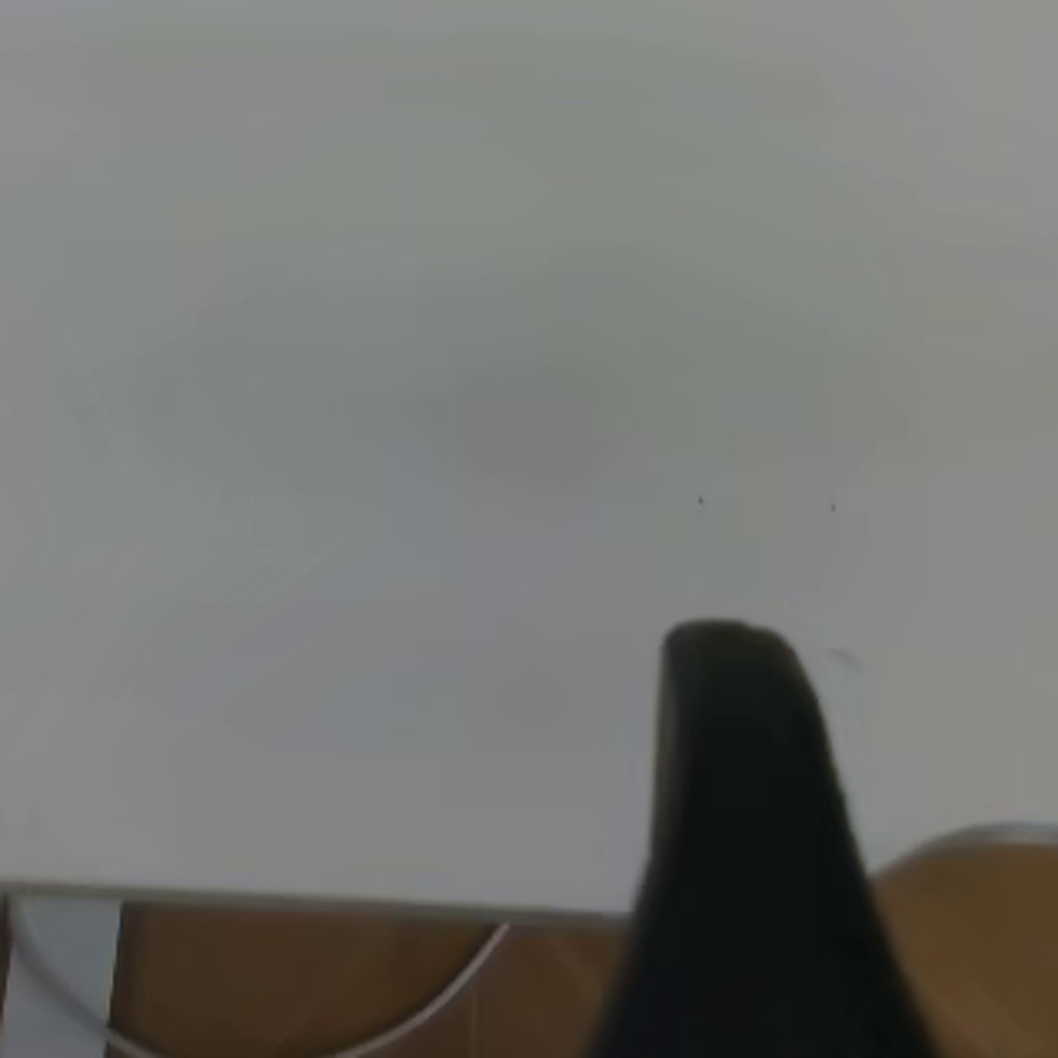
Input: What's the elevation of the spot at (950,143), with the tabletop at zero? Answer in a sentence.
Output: Its height is 0.0 centimetres.
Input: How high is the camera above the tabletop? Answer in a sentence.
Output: It's 46.4 centimetres up.
